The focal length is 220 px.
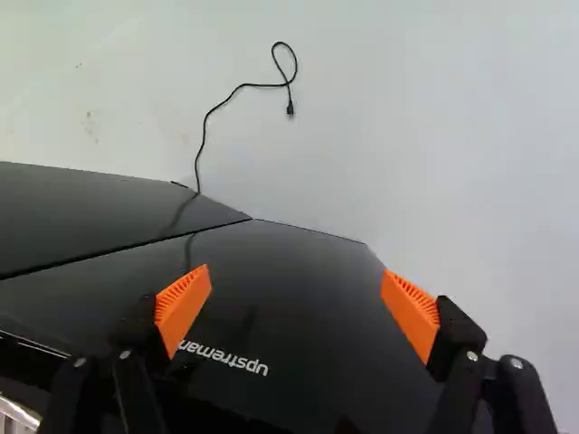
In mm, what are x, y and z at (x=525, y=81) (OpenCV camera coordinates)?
(826, -532, 753)

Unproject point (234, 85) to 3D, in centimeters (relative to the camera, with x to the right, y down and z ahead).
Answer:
(-26.2, -58.8, 89.0)

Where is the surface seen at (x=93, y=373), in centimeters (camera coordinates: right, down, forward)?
(-9.4, 6.7, 9.6)

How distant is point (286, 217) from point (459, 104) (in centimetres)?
78.0

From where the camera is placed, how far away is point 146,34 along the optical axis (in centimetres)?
91.0

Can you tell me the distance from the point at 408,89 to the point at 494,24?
1.235 ft

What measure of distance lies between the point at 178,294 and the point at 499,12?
1.306m

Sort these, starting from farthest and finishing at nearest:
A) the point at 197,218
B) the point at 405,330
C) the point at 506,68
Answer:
the point at 506,68
the point at 197,218
the point at 405,330

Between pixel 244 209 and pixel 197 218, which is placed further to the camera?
pixel 244 209

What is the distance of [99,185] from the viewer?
0.528 meters

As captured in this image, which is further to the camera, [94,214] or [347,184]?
[347,184]

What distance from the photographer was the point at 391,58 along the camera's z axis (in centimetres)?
80.4

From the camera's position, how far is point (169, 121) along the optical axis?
0.943 metres

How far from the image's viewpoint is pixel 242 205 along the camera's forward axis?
94.4 cm

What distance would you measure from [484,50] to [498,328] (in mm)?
1061

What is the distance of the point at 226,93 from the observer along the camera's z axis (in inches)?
35.36

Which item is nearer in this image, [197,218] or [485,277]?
[197,218]

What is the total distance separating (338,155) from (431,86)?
1.361 feet

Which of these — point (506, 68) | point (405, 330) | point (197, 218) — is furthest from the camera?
point (506, 68)

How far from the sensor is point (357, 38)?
811mm

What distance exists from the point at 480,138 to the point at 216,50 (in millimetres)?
1097

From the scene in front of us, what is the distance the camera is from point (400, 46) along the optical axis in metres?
0.796

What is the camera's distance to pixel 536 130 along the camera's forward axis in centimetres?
76.5
